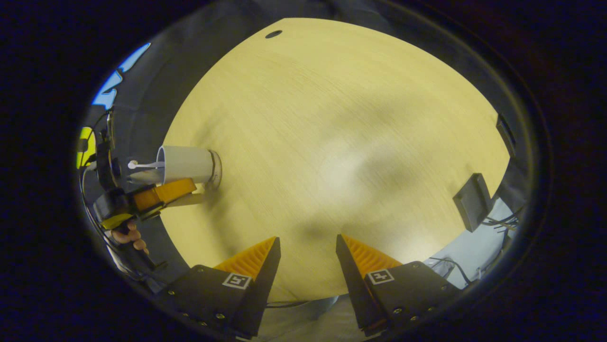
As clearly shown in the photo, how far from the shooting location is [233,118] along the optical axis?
286mm

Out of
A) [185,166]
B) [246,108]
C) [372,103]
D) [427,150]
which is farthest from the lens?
[246,108]

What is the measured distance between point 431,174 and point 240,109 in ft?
1.217

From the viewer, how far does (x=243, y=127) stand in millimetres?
272

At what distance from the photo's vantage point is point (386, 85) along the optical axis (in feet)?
0.574

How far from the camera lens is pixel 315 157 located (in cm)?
21.6

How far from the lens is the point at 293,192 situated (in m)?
0.228

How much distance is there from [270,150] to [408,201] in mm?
228

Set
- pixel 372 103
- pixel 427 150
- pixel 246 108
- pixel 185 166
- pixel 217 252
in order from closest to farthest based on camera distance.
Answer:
pixel 427 150 → pixel 372 103 → pixel 185 166 → pixel 246 108 → pixel 217 252

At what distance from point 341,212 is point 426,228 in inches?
5.33

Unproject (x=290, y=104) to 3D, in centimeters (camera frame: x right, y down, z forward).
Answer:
(-2.3, -13.4, 23.3)

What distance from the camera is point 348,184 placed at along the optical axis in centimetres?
19.8

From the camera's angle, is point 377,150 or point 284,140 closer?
point 377,150

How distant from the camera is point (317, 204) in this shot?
21.4 cm

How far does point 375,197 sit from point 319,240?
0.110 meters

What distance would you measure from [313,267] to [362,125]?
0.265 meters

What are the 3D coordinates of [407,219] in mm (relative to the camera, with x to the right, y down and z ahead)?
(141, 70, 166)

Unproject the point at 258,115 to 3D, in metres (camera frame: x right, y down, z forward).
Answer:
(-0.086, -0.127, 0.259)

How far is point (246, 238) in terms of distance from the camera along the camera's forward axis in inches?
10.54

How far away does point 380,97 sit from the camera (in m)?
0.180

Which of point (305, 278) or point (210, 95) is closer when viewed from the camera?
point (305, 278)

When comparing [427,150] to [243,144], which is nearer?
[427,150]

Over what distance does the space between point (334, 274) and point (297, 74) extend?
40.9cm
